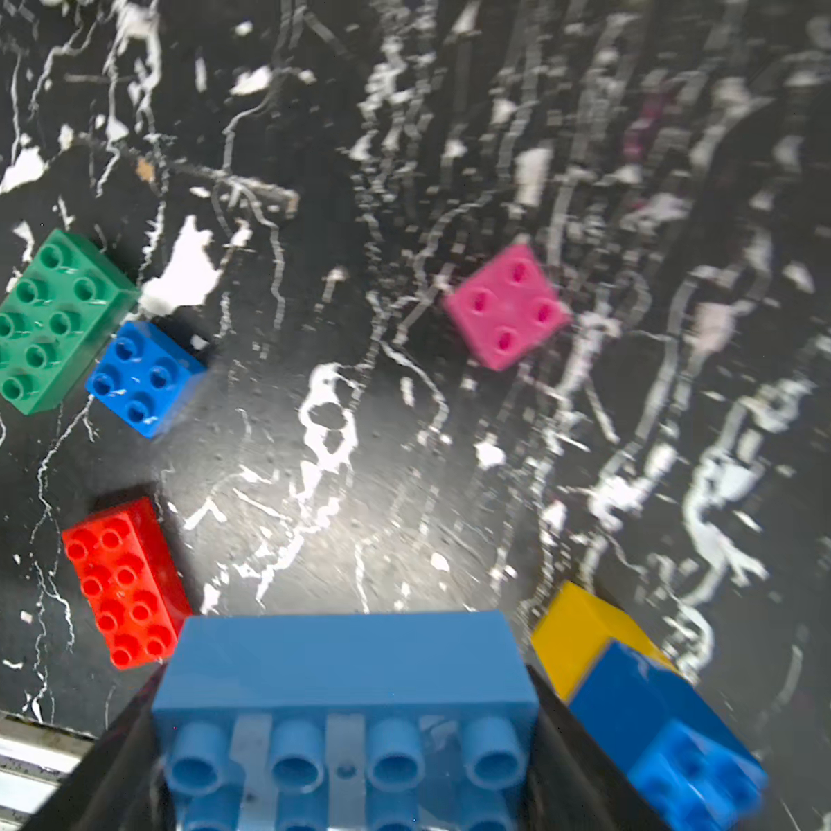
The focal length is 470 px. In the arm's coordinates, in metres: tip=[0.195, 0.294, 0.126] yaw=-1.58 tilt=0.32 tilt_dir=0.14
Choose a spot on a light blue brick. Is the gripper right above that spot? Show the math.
Light blue brick: at (343, 658)
Going straight down, the gripper lands at: (356, 686)
Gap right in the picture: about -0.001 m
Gap up in the picture: about 0.017 m
Picture right, in the arm's axes = (cos(yaw), sin(yaw)) = (cos(-1.58), sin(-1.58)) = (-0.009, -1.000)
Picture up, in the arm's axes = (-sin(yaw), cos(yaw)) = (1.000, -0.009)
Move = gap right * picture right + gap up * picture up = -0.001 * (-0.009, -1.000) + 0.017 * (1.000, -0.009) = (0.017, 0.001) m
Goal = tip + move = (0.195, 0.294) + (0.017, 0.001) = (0.212, 0.295) m
Distance to move = sqrt(0.017^2 + 0.001^2) = 0.017 m
Lined up (within 0.02 m)? 0.017 < 0.02, so yes
